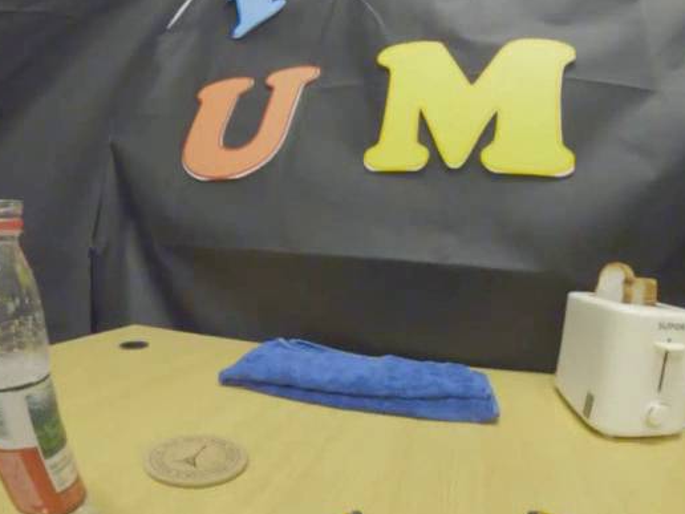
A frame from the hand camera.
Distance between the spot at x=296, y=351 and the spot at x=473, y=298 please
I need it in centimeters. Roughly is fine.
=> That's roughly 31 cm.
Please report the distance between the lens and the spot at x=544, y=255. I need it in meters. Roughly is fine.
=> Roughly 0.65 m from the viewpoint.
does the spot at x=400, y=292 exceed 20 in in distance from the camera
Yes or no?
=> yes
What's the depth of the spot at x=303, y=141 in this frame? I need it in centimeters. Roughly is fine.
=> The camera is 88 cm from the spot at x=303, y=141.
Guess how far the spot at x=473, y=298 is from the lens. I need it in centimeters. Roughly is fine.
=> I'd say 70 cm.
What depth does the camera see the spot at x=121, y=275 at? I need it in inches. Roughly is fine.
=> Depth: 44 in.
